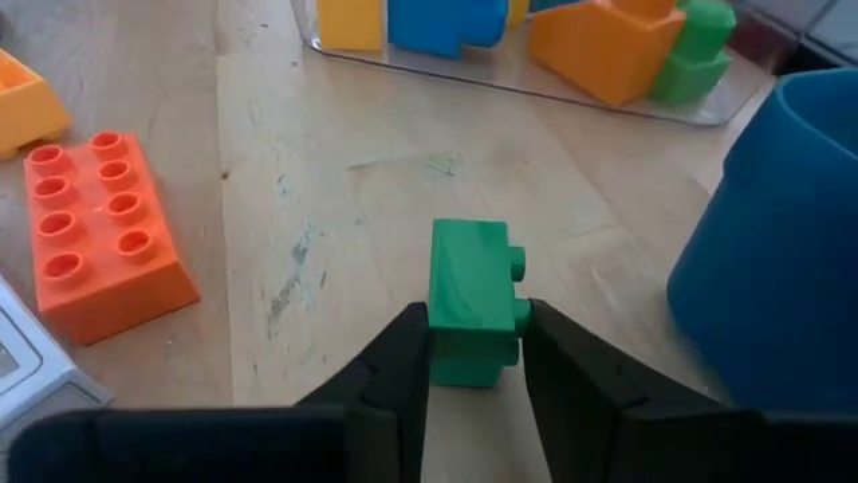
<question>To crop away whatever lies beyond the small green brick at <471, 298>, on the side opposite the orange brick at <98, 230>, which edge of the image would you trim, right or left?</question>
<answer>right</answer>
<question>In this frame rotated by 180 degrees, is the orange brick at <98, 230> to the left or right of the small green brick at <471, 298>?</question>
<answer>right</answer>
